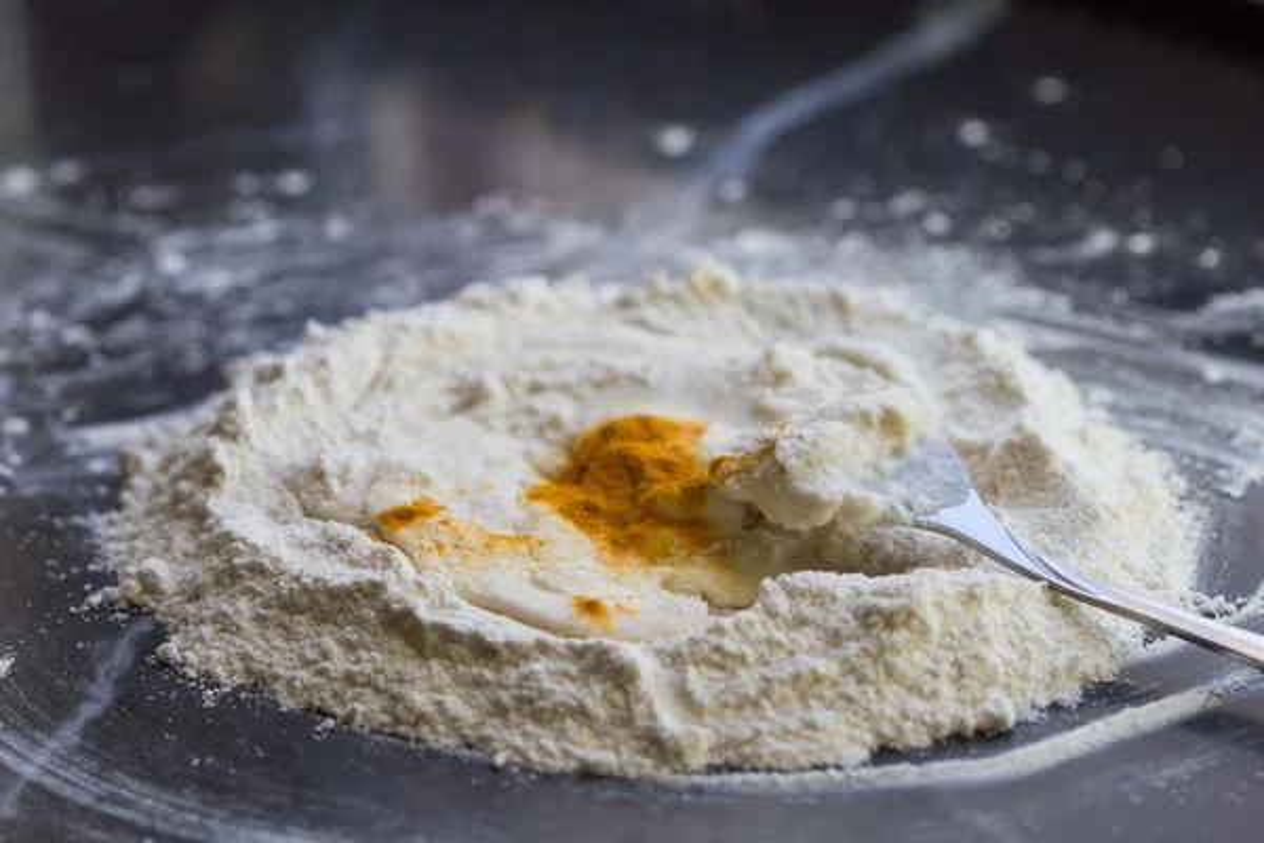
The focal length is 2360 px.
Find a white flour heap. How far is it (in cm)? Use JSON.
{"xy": [658, 616], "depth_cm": 52.8}
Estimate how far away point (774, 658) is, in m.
0.510
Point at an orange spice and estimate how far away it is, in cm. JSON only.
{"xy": [635, 487], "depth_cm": 56.9}
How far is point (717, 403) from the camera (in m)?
0.606
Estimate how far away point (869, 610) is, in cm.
51.4
